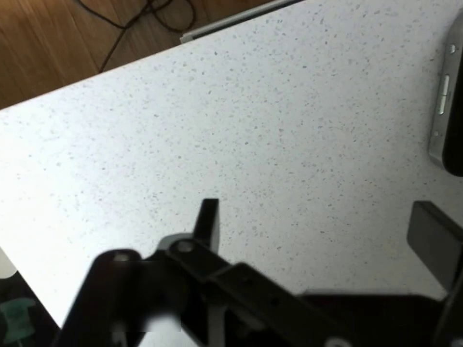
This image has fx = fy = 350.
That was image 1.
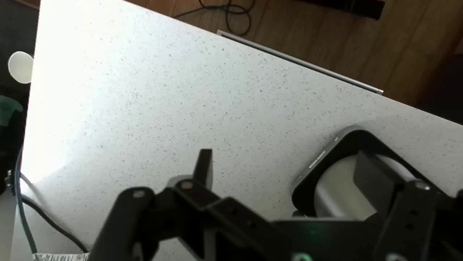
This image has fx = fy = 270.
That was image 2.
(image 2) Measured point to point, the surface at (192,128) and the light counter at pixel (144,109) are 90 millimetres apart.
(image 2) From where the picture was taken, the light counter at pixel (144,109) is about 466 millimetres away.
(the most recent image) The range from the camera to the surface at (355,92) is 432 millimetres.
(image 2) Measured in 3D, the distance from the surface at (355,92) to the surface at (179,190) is 400 millimetres.
